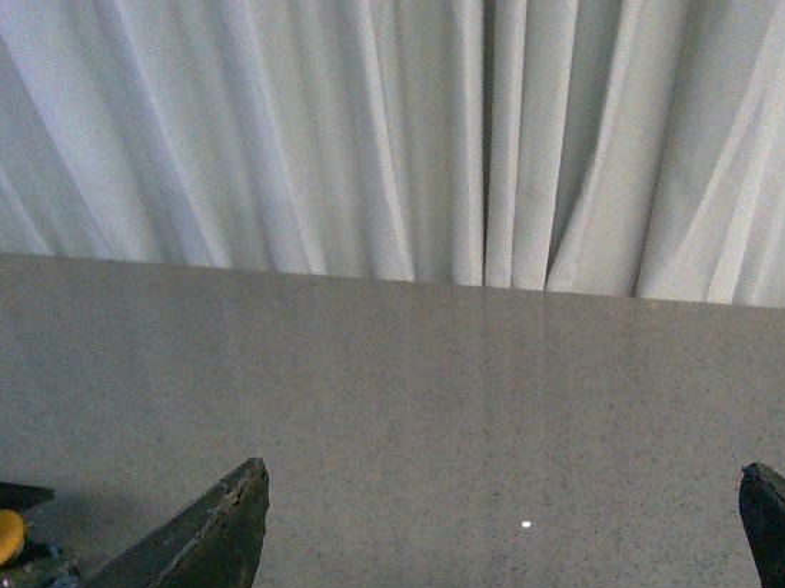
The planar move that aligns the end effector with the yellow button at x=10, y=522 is 10.0 inches to the left and 6.6 inches down.
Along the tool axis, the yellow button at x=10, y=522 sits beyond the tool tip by 5.7 inches.
